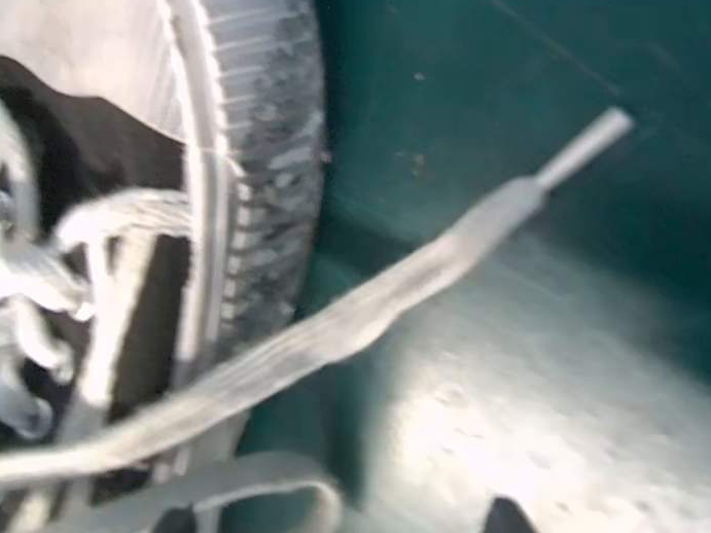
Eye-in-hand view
- Which lies at the greater depth: the point at (47, 245) or the point at (591, 161)?
- the point at (47, 245)
- I'd like the distance from the camera to the point at (709, 138). Answer in centimeters.
- 10.8 cm
- Tell me the distance from the viewpoint to the point at (581, 386). Answer in centimeters.
- 12.9 cm
- Find out if the point at (645, 404) is farther than 7 cm from the camera
True or false?
- true
